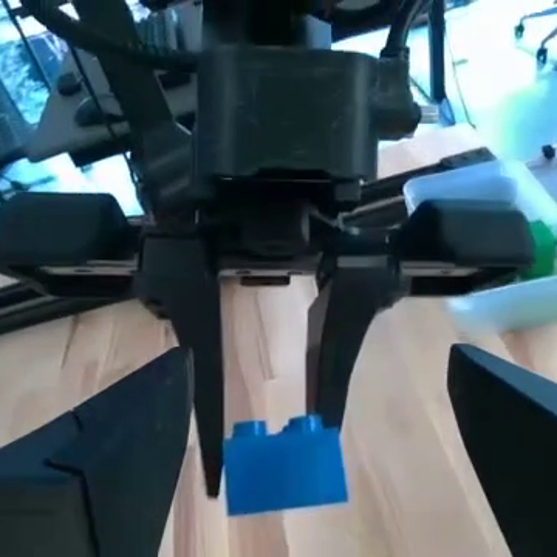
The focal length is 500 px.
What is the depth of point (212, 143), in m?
0.156
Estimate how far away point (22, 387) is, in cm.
54.9
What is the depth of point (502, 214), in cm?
19.1
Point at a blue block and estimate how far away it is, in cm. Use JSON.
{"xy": [285, 466], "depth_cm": 13.6}
